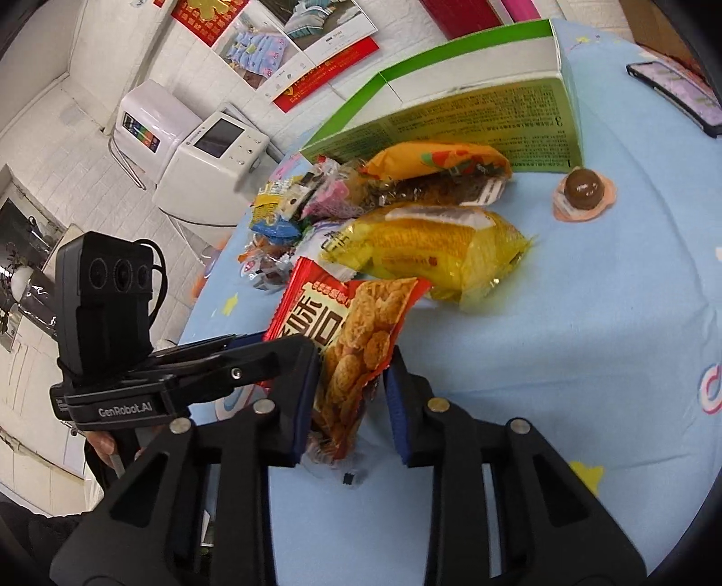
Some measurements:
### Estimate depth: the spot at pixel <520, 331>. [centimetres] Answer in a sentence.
Relative to the camera, the spot at pixel <520, 331> sits at a depth of 11.1 cm.

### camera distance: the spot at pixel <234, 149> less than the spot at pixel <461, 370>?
No.

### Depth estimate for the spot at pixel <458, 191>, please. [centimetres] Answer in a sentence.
Judging by eye, the spot at pixel <458, 191> is 14.6 cm from the camera.

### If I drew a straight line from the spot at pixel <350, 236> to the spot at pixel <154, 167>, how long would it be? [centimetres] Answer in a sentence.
As the crow flies, the spot at pixel <350, 236> to the spot at pixel <154, 167> is 94.2 cm.

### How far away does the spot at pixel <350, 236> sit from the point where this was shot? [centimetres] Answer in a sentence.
The spot at pixel <350, 236> lies at roughly 17.5 cm from the camera.

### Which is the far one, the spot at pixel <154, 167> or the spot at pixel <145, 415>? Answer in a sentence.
Of the spot at pixel <154, 167> and the spot at pixel <145, 415>, the one sitting further away is the spot at pixel <154, 167>.

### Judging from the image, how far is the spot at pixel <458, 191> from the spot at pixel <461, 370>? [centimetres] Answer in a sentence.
The spot at pixel <461, 370> lies at a distance from the spot at pixel <458, 191> of about 9.9 cm.

